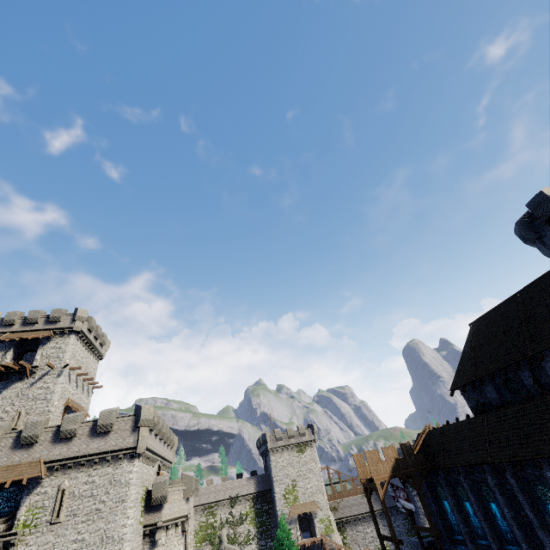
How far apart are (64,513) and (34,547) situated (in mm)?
2344

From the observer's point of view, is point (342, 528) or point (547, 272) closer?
point (547, 272)

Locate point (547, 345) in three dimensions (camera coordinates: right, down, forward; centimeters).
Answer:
(1991, 511, 2006)

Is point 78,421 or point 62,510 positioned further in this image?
point 78,421

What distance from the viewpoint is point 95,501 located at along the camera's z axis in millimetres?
23094

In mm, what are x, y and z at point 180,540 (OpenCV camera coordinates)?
(-9266, 26105, 27078)

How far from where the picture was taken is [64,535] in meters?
21.6

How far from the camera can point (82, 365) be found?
38.2 m

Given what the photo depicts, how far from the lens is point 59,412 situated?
32.3 metres

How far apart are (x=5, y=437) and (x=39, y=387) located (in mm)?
8813

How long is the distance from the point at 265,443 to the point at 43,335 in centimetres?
4284

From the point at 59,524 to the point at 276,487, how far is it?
39.5 meters

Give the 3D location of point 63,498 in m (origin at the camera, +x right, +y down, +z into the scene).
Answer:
(-17.57, 18.50, 22.81)

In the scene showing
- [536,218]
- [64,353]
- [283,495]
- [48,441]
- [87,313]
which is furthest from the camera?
[283,495]

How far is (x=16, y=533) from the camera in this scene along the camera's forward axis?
21.0m

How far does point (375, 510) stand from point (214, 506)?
98.9 ft

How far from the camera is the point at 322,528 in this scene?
48.8m

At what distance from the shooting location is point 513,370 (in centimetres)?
2283

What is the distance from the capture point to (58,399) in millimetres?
32062

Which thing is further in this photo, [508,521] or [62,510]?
[62,510]

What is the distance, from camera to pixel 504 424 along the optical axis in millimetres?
21703

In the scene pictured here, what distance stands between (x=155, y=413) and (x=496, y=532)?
31.5m

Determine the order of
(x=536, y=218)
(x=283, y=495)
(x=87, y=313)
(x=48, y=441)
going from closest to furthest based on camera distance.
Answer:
(x=536, y=218), (x=48, y=441), (x=87, y=313), (x=283, y=495)
